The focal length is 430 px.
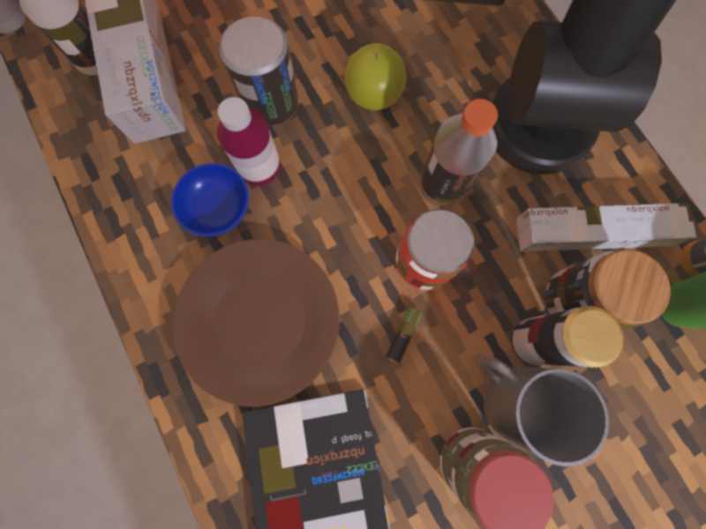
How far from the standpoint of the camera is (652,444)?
481mm

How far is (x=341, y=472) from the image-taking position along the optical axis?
46.0cm

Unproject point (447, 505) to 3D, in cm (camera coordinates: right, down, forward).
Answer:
(10.3, 26.3, 46.6)

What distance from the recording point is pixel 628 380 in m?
0.495

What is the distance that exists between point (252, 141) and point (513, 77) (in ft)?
1.021

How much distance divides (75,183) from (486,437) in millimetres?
568

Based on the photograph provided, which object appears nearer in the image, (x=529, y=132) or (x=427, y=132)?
(x=529, y=132)

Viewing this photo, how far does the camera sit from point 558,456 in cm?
40.8

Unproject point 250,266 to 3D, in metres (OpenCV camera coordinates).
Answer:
(-0.123, 0.003, 0.512)

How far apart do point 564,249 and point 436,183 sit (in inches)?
7.20

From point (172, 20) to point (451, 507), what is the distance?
0.713 m

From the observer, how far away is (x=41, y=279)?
115.5cm

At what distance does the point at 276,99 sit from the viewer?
1.664ft

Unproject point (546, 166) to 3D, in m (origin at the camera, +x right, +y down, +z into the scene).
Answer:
(0.236, -0.120, 0.521)

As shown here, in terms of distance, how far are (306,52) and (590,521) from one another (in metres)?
0.664

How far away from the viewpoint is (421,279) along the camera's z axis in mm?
460

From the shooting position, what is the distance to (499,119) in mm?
527

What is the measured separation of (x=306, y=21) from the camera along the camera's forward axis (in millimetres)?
596

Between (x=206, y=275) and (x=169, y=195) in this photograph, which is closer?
(x=206, y=275)

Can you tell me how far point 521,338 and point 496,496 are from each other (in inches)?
6.81
